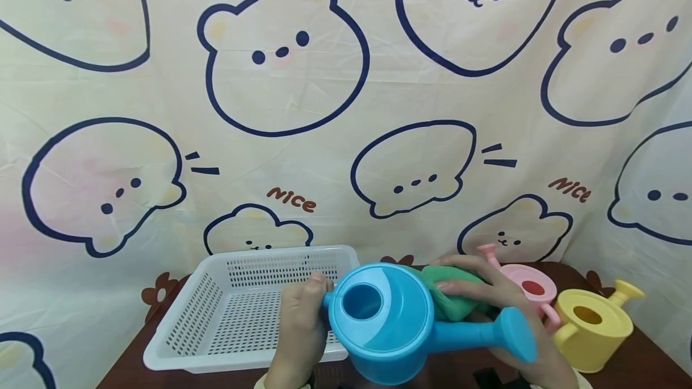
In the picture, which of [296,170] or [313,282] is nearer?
[313,282]

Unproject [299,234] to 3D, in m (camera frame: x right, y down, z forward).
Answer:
(-0.108, 0.104, 0.640)

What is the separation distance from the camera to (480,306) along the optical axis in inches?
11.17

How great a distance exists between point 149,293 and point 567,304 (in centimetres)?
80.8

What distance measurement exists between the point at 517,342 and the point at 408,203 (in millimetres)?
417

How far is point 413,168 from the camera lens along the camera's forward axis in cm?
54.9

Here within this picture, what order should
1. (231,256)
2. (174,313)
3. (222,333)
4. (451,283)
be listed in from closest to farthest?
(451,283) → (174,313) → (222,333) → (231,256)

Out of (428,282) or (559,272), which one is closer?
(428,282)

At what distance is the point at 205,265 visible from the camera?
579 mm

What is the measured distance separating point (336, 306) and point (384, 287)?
50mm

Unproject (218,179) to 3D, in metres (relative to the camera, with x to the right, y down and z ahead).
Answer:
(-0.259, -0.034, 0.554)

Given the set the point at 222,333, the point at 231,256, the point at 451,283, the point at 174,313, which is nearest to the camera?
the point at 451,283

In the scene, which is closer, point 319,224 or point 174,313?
point 174,313

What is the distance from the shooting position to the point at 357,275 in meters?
0.274

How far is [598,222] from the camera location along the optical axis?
0.591 m

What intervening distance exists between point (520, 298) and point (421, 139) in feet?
1.123

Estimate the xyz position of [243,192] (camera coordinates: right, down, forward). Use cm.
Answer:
(-21.3, -0.4, 56.9)

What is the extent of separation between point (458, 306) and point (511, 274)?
34.9 centimetres

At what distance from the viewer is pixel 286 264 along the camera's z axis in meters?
0.636

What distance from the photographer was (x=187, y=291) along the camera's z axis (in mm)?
522

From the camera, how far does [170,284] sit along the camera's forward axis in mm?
653

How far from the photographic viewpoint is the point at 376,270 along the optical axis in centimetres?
27.5

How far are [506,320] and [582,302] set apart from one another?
14.58 inches
